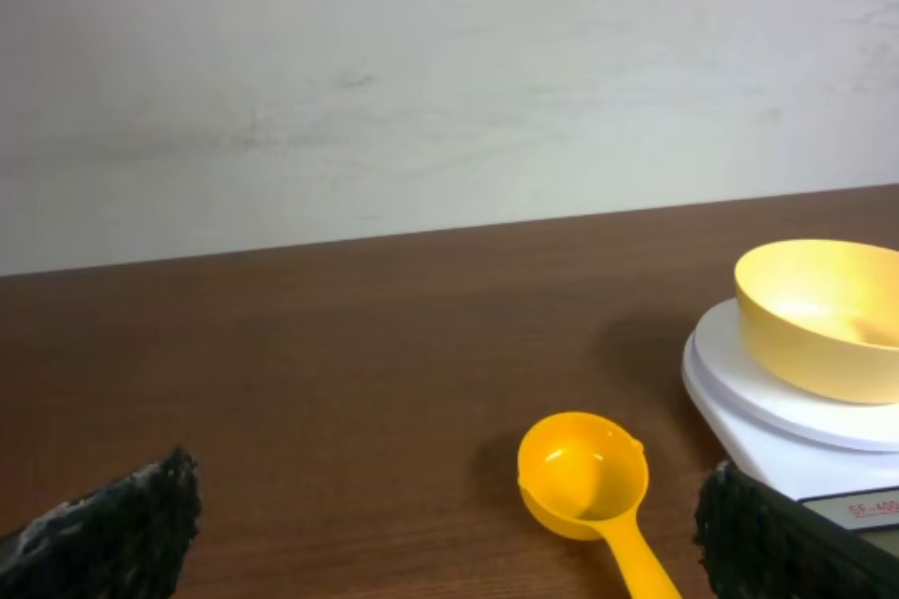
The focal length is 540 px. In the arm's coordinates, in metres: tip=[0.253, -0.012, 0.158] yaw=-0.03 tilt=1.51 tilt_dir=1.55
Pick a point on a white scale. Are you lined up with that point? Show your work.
White scale: pixel (879, 465)
Spot straight below the gripper: below the image
Gap right in the image ≈ 0.198 m
Gap up in the image ≈ 0.125 m
Image right, in the arm's axes = (cos(yaw), sin(yaw)) = (cos(-0.03), sin(-0.03)) = (1.000, -0.030)
Image up, in the arm's axes = (-sin(yaw), cos(yaw)) = (0.030, 1.000)
Move = gap right × image right + gap up × image up = 0.198 × (1.000, -0.030) + 0.125 × (0.030, 1.000) = (0.202, 0.119) m
Target = tip + move = (0.253, -0.012) + (0.202, 0.119) = (0.455, 0.107) m
Distance to move = √(0.202² + 0.119²) = 0.234 m
Lined up (within 0.02 m)? 0.234 ≥ 0.02, so no
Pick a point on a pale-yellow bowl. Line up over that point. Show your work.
Pale-yellow bowl: pixel (864, 318)
Spot straight below the gripper: below the image
Gap right in the image ≈ 0.245 m
Gap up in the image ≈ 0.220 m
Image right, in the arm's axes = (cos(yaw), sin(yaw)) = (cos(-0.03), sin(-0.03)) = (1.000, -0.030)
Image up, in the arm's axes = (-sin(yaw), cos(yaw)) = (0.030, 1.000)
Move = gap right × image right + gap up × image up = 0.245 × (1.000, -0.030) + 0.220 × (0.030, 1.000) = (0.252, 0.213) m
Target = tip + move = (0.253, -0.012) + (0.252, 0.213) = (0.505, 0.201) m
Distance to move = √(0.252² + 0.213²) = 0.330 m
Lined up already (within 0.02 m)? 0.330 ≥ 0.02, so no
